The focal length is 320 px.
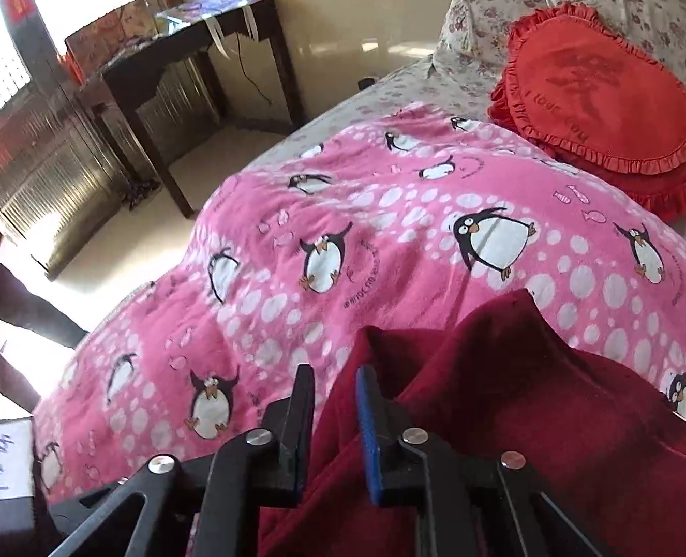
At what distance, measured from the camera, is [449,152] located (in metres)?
0.298

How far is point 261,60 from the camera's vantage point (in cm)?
134.2

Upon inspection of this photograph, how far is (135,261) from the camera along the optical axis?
1273 millimetres

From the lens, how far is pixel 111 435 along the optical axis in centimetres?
19.0

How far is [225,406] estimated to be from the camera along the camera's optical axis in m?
0.199

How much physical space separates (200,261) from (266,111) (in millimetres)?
1715

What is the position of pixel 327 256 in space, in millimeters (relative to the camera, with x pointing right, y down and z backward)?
(-11, -16, -223)

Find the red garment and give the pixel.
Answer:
[507, 445]

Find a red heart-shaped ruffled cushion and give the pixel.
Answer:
[601,108]

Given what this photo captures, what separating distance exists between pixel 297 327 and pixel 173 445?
12.9 centimetres

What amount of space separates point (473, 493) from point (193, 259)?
13.57 inches

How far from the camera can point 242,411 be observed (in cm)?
19.8

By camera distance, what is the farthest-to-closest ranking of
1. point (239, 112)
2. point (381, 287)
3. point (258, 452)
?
point (239, 112) > point (381, 287) > point (258, 452)

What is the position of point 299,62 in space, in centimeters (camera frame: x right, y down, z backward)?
(-19.8, -104.9, -128.1)

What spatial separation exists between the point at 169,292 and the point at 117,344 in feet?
0.265

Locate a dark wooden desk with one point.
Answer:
(203, 62)

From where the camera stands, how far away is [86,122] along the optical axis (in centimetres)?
127.4

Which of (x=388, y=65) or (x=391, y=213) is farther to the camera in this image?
(x=388, y=65)

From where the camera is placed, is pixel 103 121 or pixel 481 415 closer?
pixel 481 415

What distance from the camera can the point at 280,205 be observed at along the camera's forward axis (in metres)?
0.274
